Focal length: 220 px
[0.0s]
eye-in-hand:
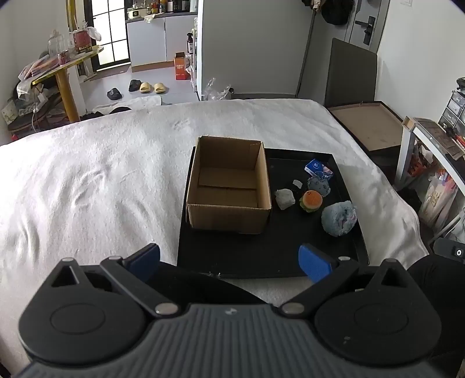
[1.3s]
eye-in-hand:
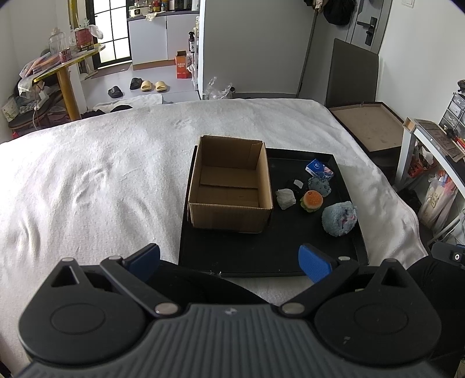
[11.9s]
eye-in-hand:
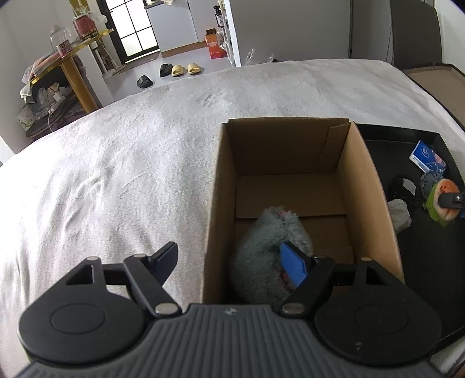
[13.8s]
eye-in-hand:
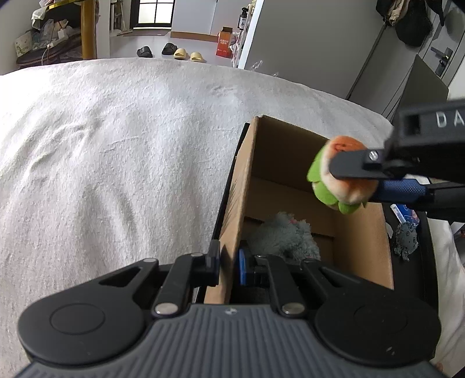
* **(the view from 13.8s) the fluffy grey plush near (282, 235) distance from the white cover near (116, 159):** 23 cm
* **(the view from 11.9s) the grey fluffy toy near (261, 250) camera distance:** 16 cm
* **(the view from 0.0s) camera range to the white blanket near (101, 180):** 50 cm
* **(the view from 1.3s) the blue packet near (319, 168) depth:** 53 cm
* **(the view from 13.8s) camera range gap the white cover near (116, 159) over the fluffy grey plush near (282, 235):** 10 cm
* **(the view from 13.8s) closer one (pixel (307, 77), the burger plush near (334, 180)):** the burger plush near (334, 180)
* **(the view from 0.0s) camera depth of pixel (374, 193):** 50 cm
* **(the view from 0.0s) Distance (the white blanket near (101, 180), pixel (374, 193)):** 74 cm
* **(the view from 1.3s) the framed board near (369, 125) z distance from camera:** 76 cm
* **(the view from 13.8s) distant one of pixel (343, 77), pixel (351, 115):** pixel (343, 77)
